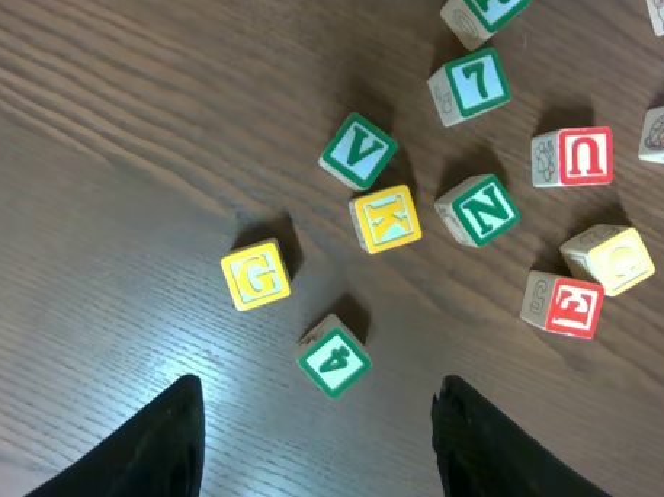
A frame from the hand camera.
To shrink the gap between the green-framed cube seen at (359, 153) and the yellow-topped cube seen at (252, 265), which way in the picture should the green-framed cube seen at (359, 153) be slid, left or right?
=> left
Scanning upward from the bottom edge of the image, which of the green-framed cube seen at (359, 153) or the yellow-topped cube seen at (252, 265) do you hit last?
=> the green-framed cube
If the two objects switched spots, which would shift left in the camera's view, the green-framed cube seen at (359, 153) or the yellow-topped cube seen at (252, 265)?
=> the green-framed cube
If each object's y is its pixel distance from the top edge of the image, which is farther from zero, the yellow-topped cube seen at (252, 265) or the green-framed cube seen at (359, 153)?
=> the yellow-topped cube
